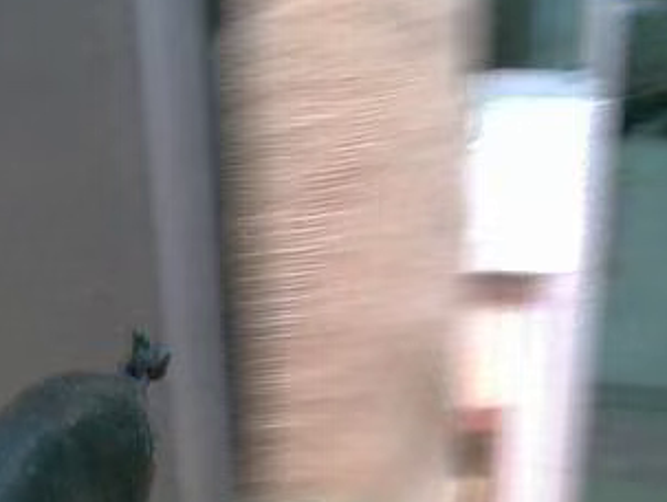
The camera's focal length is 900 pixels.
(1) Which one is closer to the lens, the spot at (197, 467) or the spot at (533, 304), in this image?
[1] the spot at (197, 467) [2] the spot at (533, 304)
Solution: [1]
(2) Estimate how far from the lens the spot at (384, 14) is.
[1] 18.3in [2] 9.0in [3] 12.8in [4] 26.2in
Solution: [2]
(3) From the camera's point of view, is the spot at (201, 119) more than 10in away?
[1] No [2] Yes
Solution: [1]
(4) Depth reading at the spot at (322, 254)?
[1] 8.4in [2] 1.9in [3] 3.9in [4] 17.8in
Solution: [1]
